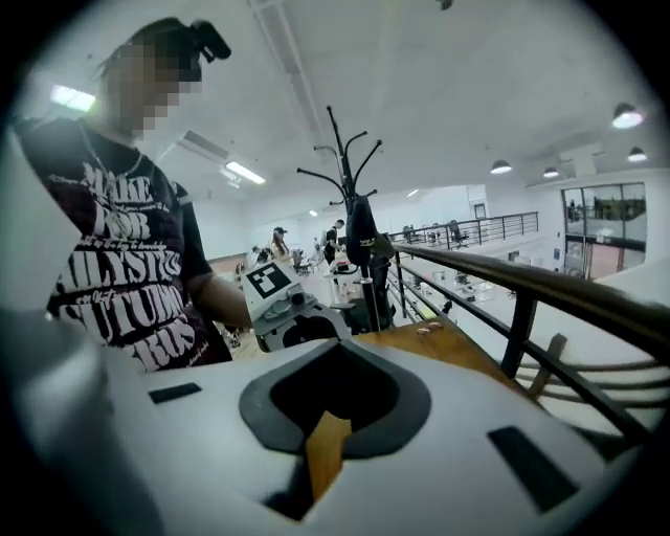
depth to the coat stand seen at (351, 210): 2.0 ft.
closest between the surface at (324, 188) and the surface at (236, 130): The surface at (236, 130).
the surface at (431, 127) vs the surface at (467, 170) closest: The surface at (431, 127).
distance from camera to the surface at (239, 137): 7.2 ft.
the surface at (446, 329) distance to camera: 1.8 ft.
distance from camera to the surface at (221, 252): 11.2 ft.
